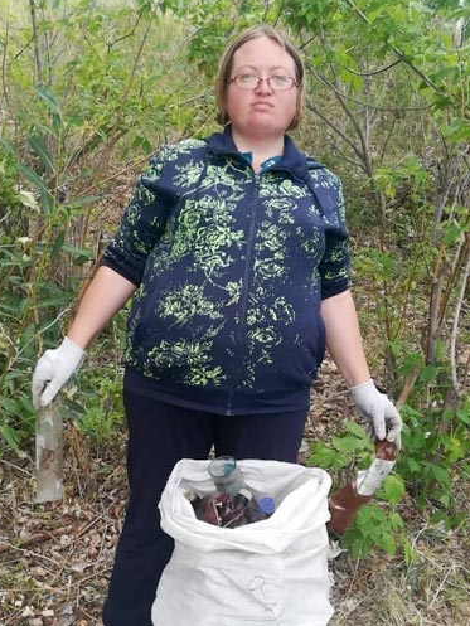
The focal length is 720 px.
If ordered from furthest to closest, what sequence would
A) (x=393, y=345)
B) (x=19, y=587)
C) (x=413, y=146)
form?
(x=413, y=146)
(x=393, y=345)
(x=19, y=587)

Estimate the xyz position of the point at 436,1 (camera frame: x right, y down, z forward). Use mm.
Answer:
(750, -1153, 2812)

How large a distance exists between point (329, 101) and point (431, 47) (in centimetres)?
238

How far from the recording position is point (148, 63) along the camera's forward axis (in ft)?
9.91

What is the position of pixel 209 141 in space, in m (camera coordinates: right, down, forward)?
(-0.06, -0.38, 1.66)

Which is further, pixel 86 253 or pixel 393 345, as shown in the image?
pixel 393 345

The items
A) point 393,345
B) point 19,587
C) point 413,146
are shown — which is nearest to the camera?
point 19,587

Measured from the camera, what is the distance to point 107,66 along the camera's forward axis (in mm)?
2402

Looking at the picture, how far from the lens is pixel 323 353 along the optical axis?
1769 millimetres

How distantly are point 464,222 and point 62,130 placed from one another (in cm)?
125

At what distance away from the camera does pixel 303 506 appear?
1539mm

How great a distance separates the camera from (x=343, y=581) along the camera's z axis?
235 centimetres

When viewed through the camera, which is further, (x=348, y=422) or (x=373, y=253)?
(x=373, y=253)

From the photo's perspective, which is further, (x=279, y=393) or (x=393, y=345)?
(x=393, y=345)

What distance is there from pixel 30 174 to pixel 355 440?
1201 mm

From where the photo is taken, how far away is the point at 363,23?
249cm

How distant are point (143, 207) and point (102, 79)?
2.97ft

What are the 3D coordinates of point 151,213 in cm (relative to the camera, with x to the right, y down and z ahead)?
(-19, -23, 167)

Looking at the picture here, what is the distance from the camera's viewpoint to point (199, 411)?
166 cm

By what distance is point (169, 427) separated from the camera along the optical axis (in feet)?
5.63

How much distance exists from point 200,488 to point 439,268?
51.3 inches

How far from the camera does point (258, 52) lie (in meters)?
1.67

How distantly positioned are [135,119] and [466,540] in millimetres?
1903
